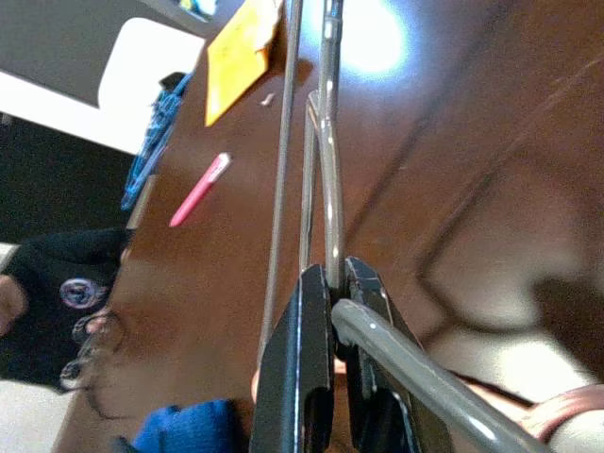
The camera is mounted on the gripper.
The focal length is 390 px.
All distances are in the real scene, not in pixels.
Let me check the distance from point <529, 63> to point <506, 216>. about 6.5 cm
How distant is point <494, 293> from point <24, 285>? about 111.5 cm
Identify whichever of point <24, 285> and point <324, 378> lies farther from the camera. point <24, 285>
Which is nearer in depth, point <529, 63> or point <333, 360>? point <333, 360>
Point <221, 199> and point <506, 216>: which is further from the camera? point <221, 199>
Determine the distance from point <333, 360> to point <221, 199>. about 32.8 cm
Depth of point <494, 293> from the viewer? about 14.5 cm
